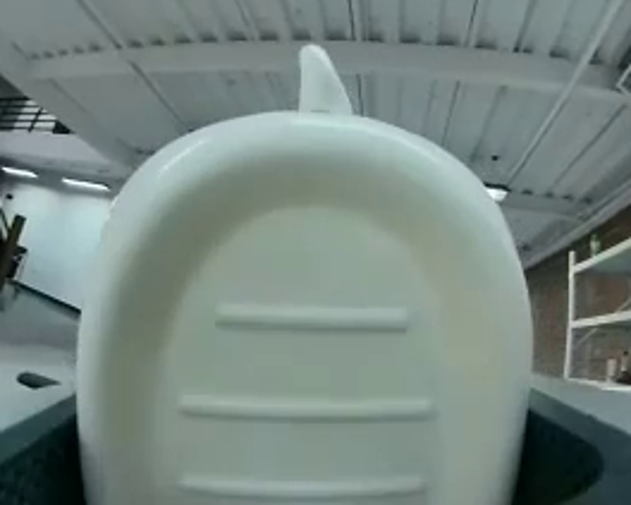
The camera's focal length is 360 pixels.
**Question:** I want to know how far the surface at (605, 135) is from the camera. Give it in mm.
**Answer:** 2283 millimeters

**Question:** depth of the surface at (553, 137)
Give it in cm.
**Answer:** 250.9 centimeters

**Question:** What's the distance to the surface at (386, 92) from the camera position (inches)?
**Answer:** 98.0 inches

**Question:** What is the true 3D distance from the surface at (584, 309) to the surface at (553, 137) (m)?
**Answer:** 1.731 meters

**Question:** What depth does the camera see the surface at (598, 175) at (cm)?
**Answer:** 283.6 centimeters

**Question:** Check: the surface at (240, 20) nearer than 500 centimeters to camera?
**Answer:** yes

